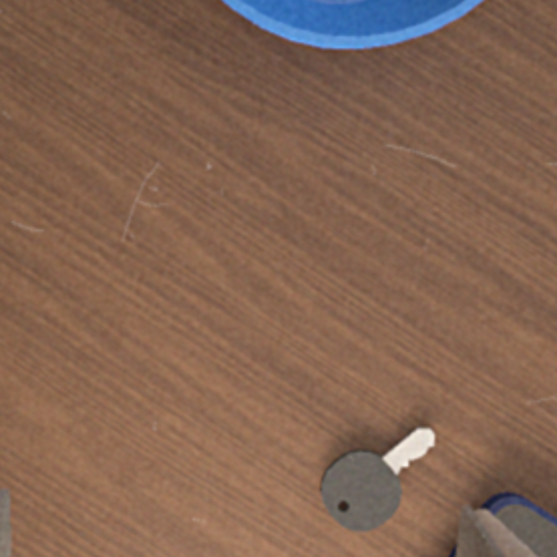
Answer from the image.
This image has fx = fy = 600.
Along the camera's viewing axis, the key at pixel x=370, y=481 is 207 mm out.
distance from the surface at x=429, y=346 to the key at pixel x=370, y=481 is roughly 51 mm
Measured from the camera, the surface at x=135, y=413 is 208 mm away.
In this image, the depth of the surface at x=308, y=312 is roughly 211 mm.
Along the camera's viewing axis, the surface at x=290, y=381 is 210 mm out.
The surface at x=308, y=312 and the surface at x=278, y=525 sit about 76 mm from each other.
